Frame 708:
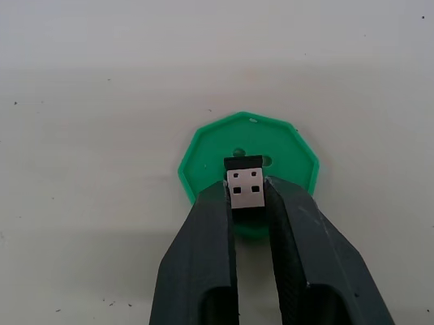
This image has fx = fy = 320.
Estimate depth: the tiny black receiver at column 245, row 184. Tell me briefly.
10.1 cm or so.
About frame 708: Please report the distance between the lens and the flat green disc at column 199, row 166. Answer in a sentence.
I'd estimate 11.5 cm.
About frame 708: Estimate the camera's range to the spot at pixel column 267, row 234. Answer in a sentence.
The depth is 9.7 cm.
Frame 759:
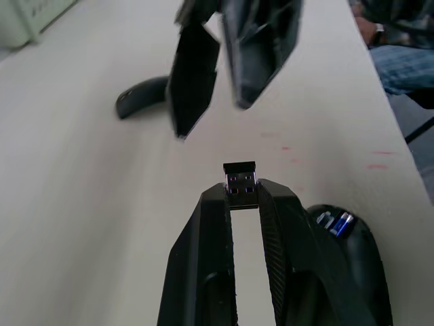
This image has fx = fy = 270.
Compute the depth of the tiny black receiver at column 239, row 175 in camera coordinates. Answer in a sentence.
It's roughly 10.3 cm from the lens.
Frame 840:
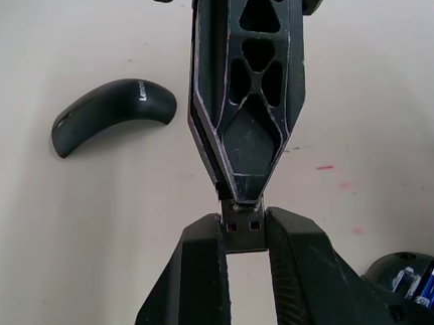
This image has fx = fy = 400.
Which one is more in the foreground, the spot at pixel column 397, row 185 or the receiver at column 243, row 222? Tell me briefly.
Should be the receiver at column 243, row 222.
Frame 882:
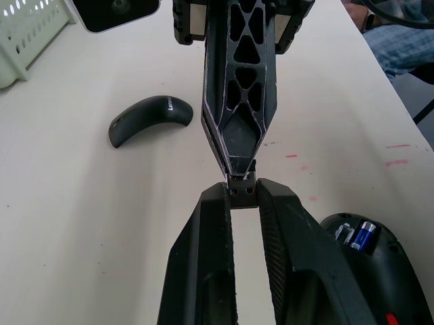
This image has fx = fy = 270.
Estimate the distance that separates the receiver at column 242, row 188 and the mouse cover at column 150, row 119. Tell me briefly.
~25.4 cm
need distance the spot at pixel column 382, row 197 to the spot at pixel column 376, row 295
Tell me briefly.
Roughly 9.5 cm in a straight line.
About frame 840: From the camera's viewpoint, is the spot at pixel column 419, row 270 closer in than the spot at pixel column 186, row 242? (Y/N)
N.
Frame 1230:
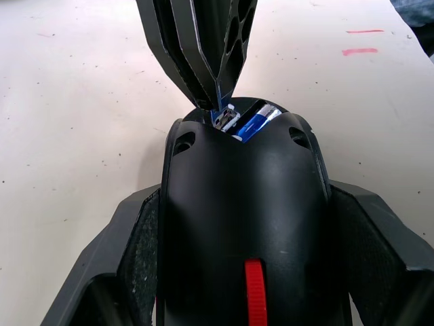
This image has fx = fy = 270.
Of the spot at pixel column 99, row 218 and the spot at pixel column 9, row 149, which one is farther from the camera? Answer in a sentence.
The farther one is the spot at pixel column 9, row 149.
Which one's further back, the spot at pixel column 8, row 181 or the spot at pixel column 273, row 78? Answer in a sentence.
That's the spot at pixel column 273, row 78.
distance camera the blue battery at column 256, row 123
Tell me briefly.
Depth: 9.8 cm.
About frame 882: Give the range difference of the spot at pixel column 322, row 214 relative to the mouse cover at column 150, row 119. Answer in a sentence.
Depth difference is -8.9 cm.
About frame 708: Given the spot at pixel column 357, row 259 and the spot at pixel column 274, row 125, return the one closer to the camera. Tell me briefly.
Closer: the spot at pixel column 357, row 259
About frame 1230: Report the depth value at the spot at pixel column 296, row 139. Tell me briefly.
About 9.8 cm from the camera.
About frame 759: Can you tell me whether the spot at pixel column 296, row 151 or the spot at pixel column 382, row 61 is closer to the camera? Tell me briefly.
Going with the spot at pixel column 296, row 151.
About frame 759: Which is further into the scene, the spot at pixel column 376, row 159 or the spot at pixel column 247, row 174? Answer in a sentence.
I'd go with the spot at pixel column 376, row 159.
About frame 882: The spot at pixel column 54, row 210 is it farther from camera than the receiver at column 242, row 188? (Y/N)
Y.
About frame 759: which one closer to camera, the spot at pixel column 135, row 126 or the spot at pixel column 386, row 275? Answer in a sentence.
The spot at pixel column 386, row 275 is nearer.
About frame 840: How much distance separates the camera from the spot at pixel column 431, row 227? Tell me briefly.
Approximately 24.2 cm.
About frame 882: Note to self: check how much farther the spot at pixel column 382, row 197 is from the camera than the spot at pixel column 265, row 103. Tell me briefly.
13.6 cm, approximately.
